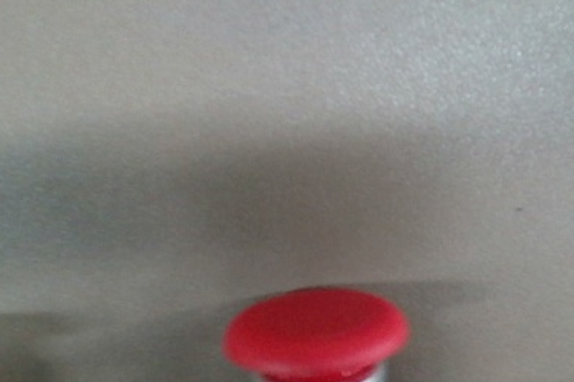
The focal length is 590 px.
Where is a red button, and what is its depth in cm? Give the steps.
Pixel: (313, 341)
Opposite edges: (223, 347), (408, 334)
Span in the image = sqrt((408 - 223)**2 + (347 - 334)**2) = 185 px
Actual span ~ 4.0 cm
Depth = focal length * actual span / span in the image = 590 * 4.0 / 185 = 12.8 cm
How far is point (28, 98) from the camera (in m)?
0.133
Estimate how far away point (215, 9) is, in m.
0.130
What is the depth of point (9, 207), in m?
0.139
